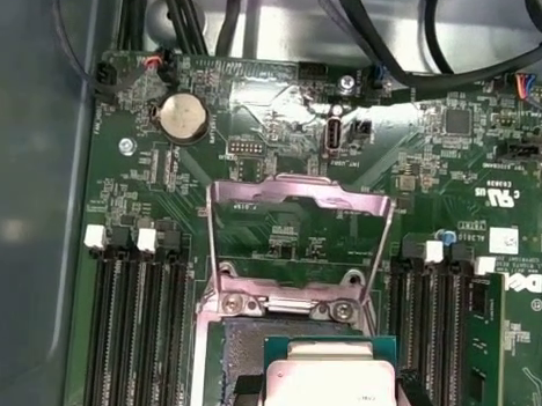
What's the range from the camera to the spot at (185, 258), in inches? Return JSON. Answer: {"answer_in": 8}
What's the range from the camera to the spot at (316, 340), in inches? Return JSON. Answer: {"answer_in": 6}
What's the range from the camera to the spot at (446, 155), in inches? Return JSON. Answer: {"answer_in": 8}
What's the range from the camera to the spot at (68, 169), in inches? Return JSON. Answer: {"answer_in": 8}
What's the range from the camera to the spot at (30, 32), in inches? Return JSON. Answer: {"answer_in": 6}
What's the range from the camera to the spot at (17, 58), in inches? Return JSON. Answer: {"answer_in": 6}
